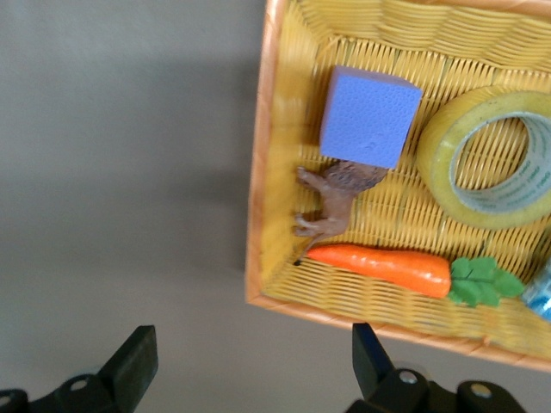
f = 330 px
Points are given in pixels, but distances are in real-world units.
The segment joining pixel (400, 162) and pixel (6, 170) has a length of 43.8 centimetres.
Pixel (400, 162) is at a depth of 30.8 centimetres.
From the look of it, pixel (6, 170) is 38.6 centimetres from the camera.
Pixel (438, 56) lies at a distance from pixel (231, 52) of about 17.5 centimetres.
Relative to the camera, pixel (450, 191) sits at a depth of 27.1 centimetres.
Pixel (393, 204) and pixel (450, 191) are 6.1 centimetres apart.
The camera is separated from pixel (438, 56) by 26.3 centimetres.
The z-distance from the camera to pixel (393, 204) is 32.4 centimetres.
